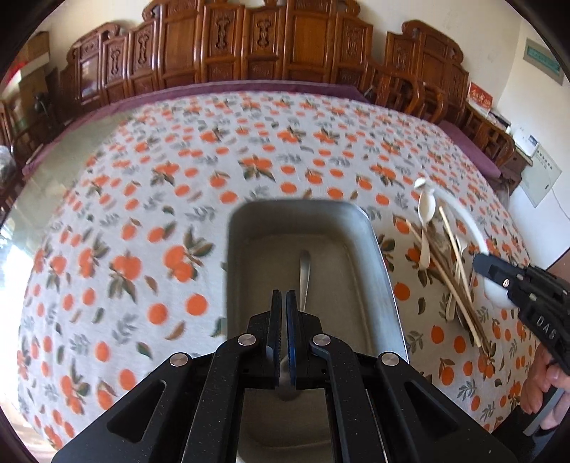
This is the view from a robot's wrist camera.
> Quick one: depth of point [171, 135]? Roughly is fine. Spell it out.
Three hundred forty-five millimetres.
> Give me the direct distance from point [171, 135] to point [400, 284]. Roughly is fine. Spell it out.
Four hundred forty-seven millimetres.
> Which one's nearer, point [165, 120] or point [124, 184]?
Point [124, 184].
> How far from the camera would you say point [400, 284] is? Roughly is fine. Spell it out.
Two hundred eleven millimetres.
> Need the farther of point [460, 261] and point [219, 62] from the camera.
Point [219, 62].
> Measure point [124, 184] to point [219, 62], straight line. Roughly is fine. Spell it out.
One thousand forty-four millimetres.
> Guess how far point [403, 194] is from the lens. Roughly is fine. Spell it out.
Two hundred ninety-seven millimetres.
